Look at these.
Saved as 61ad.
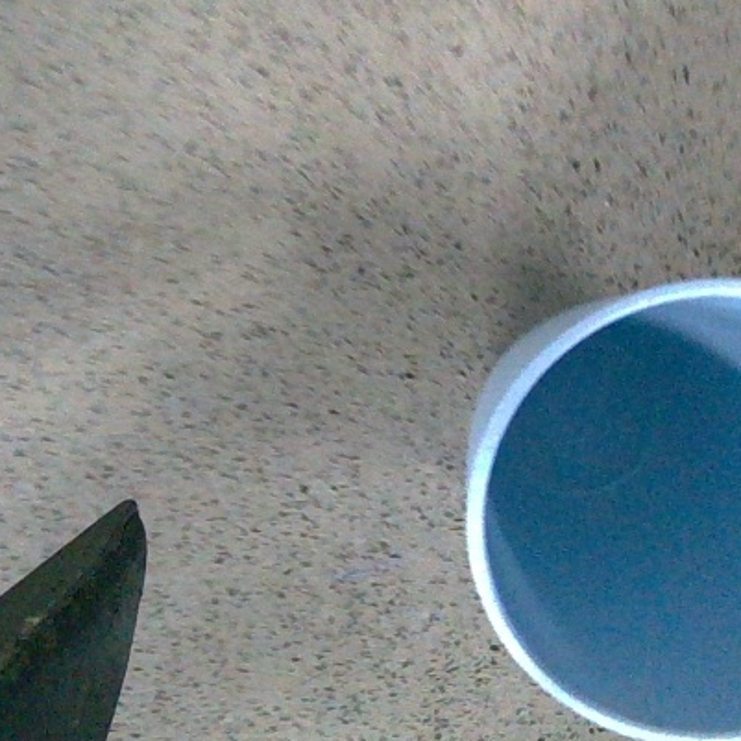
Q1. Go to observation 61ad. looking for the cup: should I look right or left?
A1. right

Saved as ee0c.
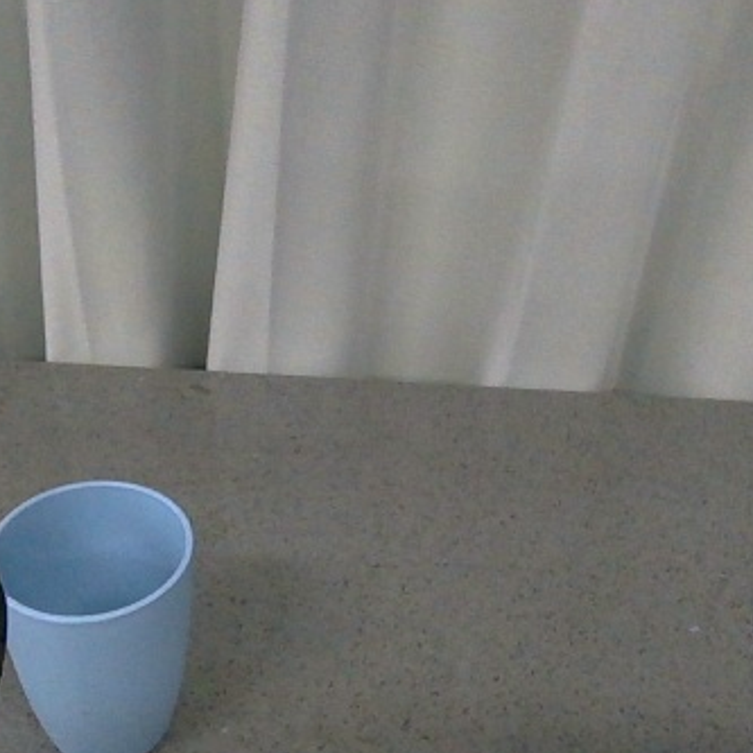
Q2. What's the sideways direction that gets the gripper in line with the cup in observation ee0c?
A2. left

